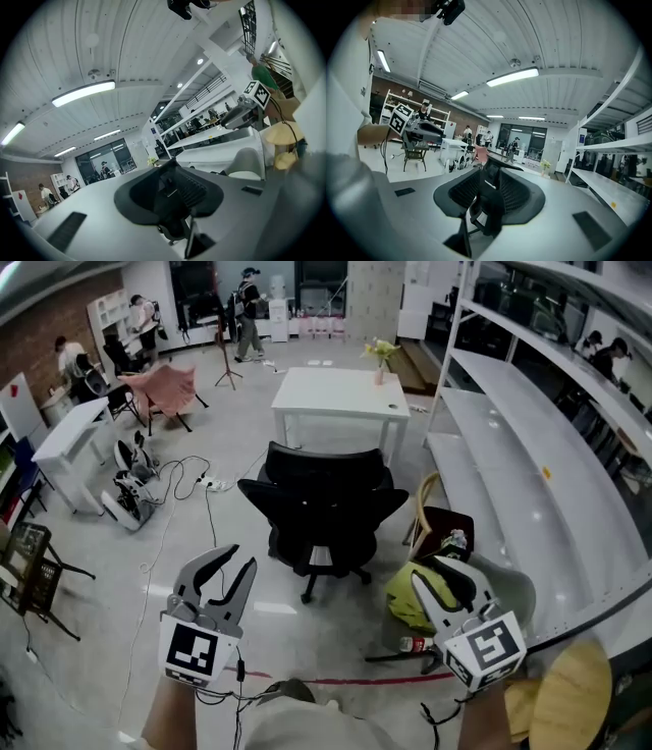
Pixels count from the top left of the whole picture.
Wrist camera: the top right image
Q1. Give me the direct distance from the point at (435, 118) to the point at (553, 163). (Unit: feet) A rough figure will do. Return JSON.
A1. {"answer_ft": 21}

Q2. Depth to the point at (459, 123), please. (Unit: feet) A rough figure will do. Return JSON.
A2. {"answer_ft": 16}

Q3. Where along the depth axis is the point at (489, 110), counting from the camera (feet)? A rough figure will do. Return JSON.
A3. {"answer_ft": 16}

